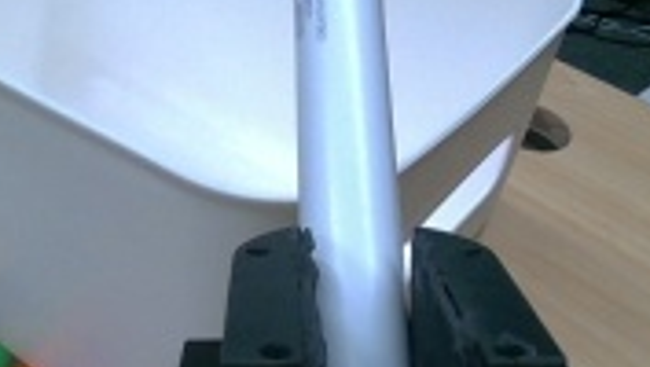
| the spot at pixel (339, 262) z-depth | 9.9 centimetres |
| depth at the red pen near (350, 222) | 10.2 centimetres |
| the spot at pixel (170, 335) distance from viewpoint | 20.3 centimetres |
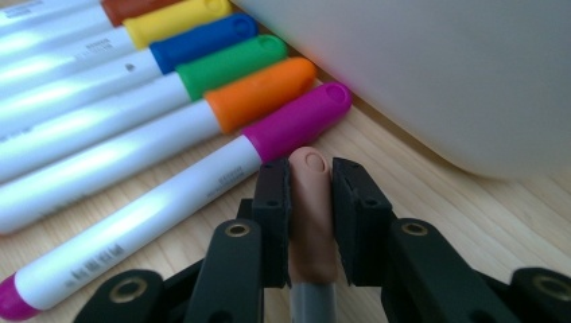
| the tan-capped marker pen near (310, 202) z-depth | 8.6 centimetres |
| depth at the spot at pixel (120, 131) | 10.9 centimetres |
| the spot at pixel (50, 39) distance from viewpoint | 12.4 centimetres |
